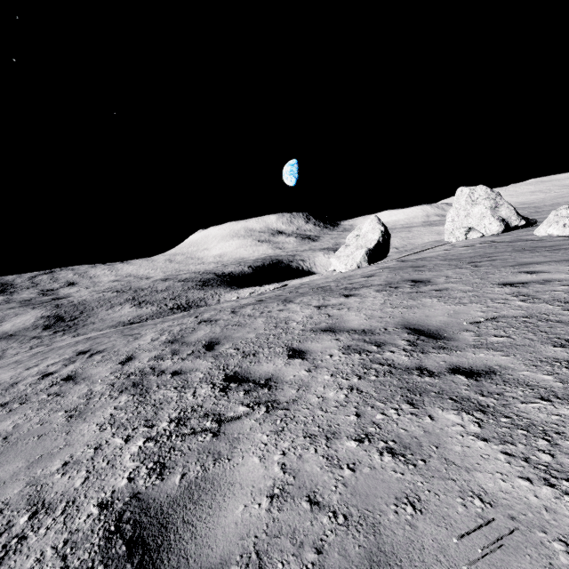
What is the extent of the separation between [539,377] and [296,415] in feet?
7.46

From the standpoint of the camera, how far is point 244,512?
1798 millimetres

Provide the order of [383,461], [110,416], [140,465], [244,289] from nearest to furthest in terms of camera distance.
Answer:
[383,461] < [140,465] < [110,416] < [244,289]

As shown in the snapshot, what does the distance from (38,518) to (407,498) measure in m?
2.62

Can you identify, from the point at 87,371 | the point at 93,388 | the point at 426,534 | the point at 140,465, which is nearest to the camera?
the point at 426,534

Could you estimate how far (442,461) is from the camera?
190cm

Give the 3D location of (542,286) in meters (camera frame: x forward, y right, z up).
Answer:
(5.27, 4.78, -0.04)

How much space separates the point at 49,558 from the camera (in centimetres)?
175

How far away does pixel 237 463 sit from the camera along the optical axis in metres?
2.26

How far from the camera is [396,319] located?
518 centimetres

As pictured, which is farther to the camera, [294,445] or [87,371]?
[87,371]

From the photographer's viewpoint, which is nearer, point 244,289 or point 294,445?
point 294,445

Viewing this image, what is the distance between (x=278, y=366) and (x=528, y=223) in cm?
3498

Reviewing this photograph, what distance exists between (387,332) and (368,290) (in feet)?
12.5

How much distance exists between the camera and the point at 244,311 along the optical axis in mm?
9664

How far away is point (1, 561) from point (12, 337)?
253ft

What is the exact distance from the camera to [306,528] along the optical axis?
1619 millimetres

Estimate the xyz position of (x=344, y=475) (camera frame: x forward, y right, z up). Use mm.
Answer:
(1942, 410, -1302)

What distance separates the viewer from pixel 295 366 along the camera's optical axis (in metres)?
3.97

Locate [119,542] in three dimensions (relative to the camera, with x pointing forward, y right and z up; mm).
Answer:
(1764, -1022, -1601)

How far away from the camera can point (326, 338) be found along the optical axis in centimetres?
495

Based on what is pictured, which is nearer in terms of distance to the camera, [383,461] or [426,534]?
[426,534]

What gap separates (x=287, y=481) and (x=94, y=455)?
2067mm
